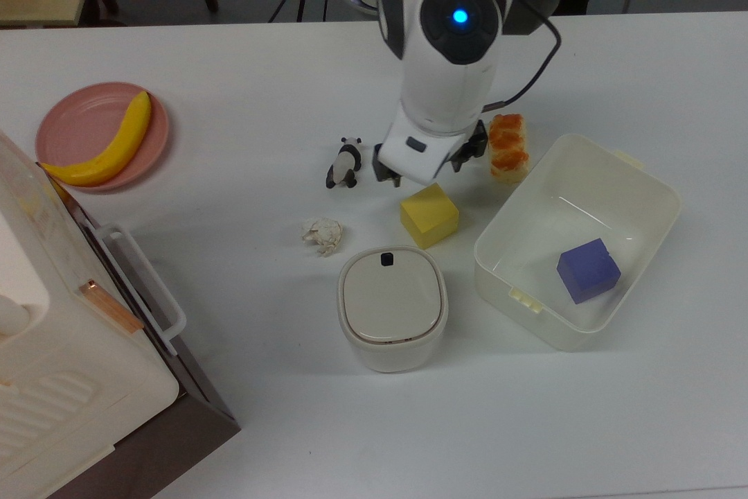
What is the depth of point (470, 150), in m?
0.815
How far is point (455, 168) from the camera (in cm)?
85.5
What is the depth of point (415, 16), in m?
0.529
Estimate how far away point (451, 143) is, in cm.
64.3
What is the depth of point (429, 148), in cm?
64.3
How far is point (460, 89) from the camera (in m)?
0.552
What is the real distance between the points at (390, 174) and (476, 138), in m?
0.120
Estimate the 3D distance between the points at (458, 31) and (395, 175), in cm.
30.2
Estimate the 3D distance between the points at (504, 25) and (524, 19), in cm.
2.1
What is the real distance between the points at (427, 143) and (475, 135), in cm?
14.3
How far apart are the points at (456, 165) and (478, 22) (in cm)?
32.9
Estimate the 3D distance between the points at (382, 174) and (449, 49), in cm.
28.4
